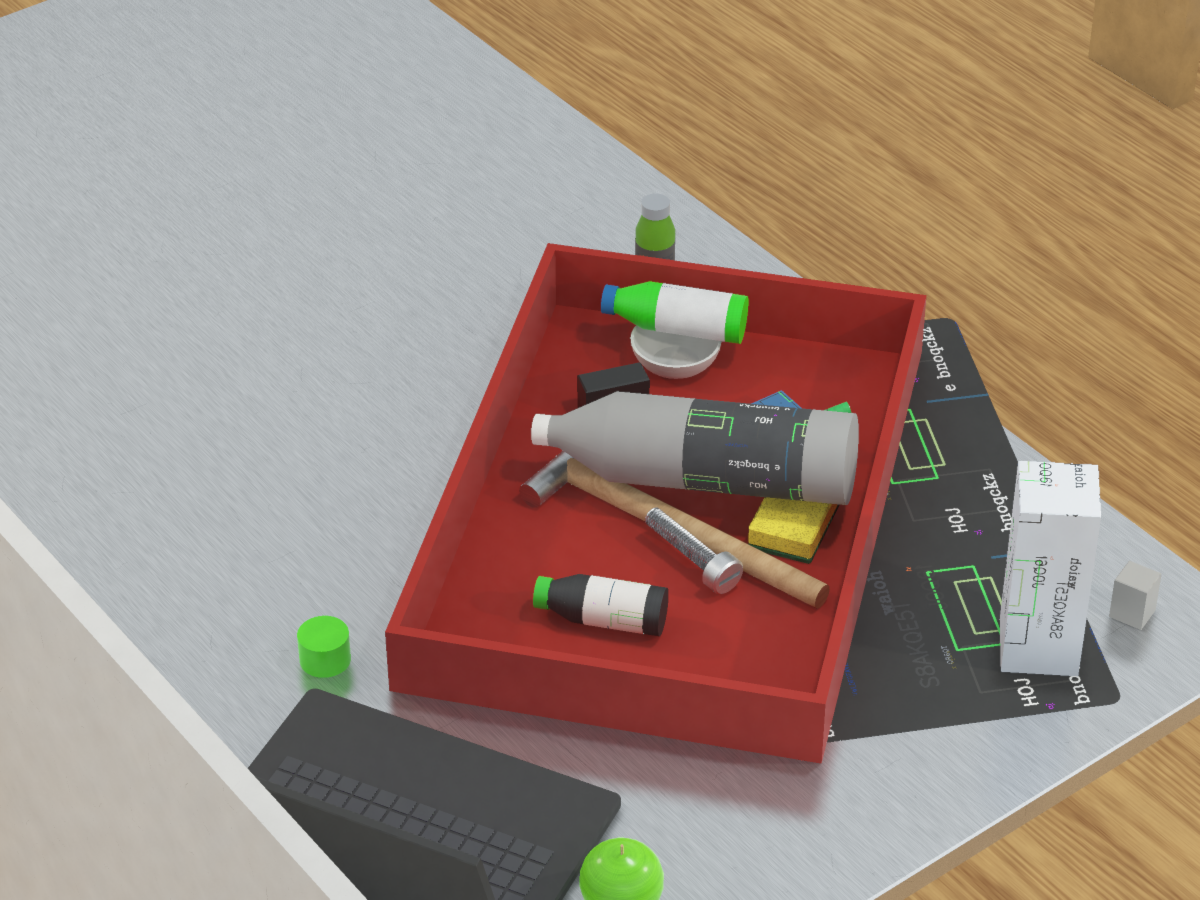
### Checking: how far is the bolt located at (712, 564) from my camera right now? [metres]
2.72

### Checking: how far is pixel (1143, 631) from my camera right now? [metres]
2.71

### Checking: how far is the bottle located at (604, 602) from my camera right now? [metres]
2.68

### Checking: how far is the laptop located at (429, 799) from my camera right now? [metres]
2.54

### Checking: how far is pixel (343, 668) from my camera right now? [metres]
2.67

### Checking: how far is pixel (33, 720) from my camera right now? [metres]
2.44

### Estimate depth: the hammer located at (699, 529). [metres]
2.78

